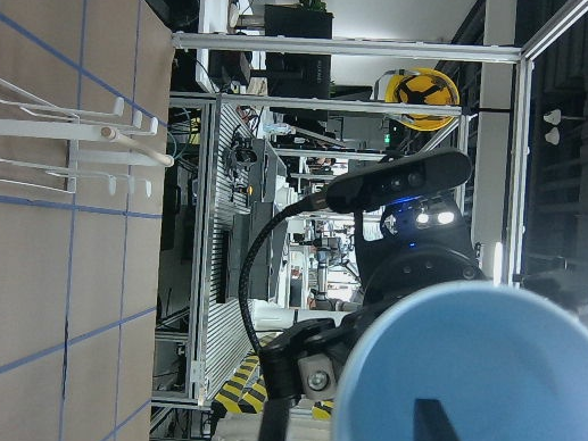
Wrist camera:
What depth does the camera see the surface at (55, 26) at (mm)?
851 millimeters from the camera.
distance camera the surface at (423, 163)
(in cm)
30.5 centimeters or so.
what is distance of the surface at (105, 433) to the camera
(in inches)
About 43.9 inches from the camera.
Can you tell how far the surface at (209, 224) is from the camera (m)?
Maybe 2.066 meters.
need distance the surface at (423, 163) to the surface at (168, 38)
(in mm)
That's roughly 1225 millimeters.
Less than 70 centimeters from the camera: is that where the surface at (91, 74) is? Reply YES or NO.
NO
